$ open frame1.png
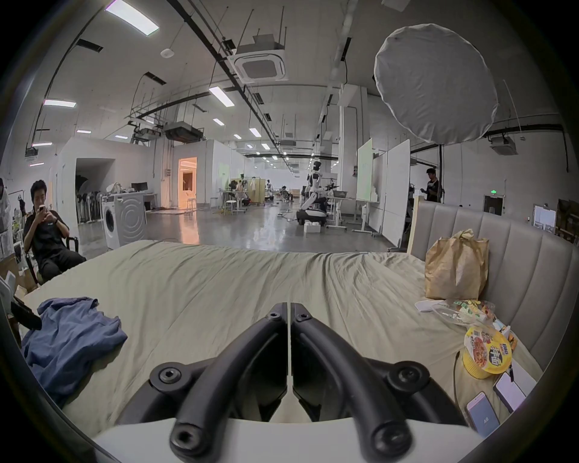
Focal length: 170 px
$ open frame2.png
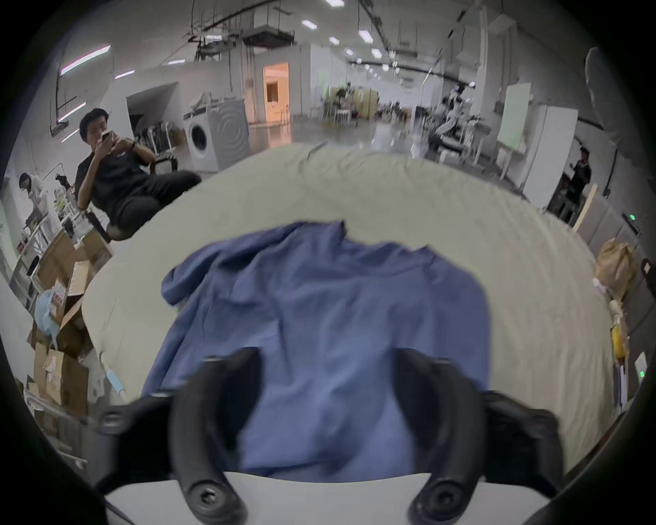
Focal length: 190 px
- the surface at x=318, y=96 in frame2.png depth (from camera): 16.0 ft
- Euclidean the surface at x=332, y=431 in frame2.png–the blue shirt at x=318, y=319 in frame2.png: 0.4 ft
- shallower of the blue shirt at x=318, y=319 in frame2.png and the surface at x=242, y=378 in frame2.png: the surface at x=242, y=378 in frame2.png
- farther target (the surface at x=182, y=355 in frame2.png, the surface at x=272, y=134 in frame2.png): the surface at x=272, y=134 in frame2.png
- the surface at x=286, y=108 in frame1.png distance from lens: 19.6 ft
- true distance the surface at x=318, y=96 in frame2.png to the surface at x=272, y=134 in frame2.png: 9.0 ft
